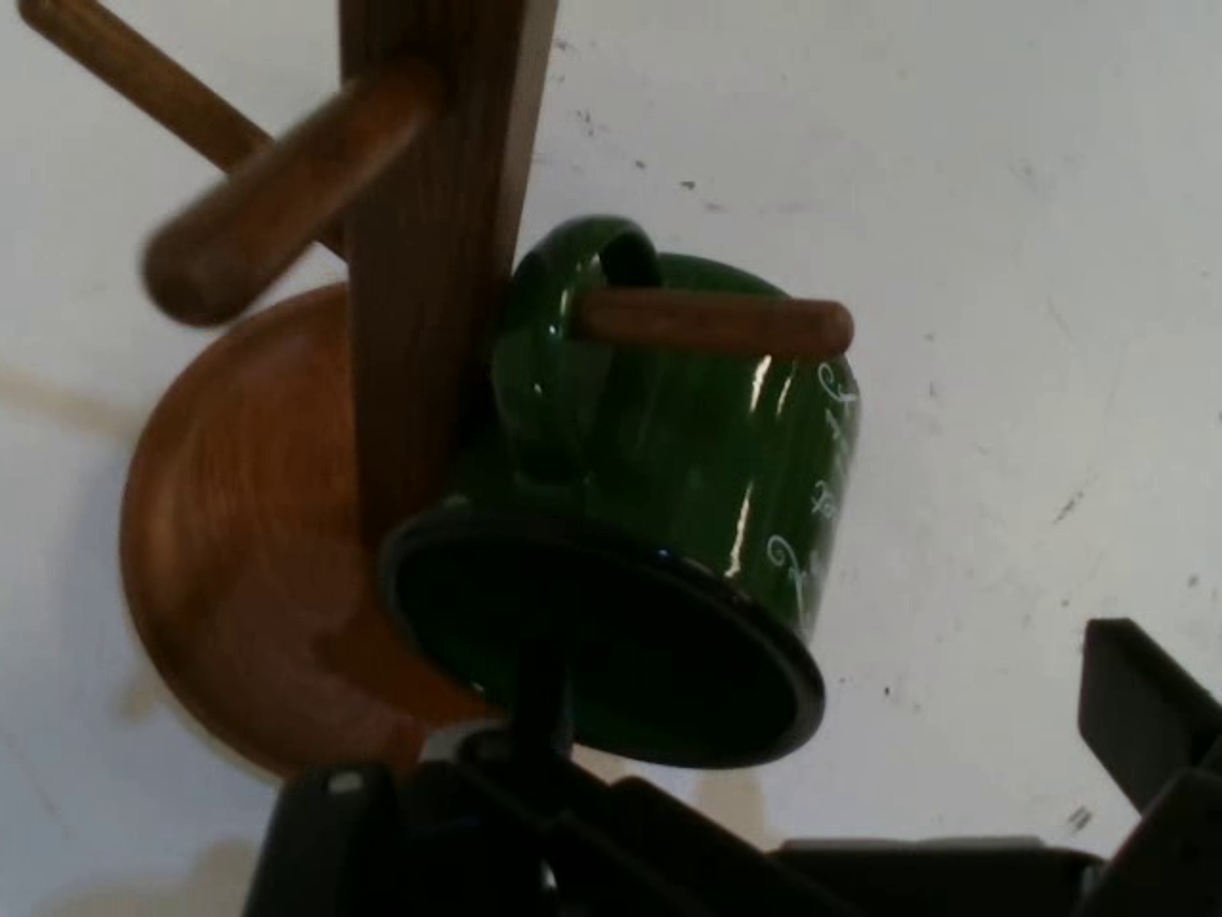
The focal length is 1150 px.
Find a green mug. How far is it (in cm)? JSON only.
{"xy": [634, 524], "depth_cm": 19.3}
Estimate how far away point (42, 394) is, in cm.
32.9
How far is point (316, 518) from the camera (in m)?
0.321
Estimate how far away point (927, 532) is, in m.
0.358
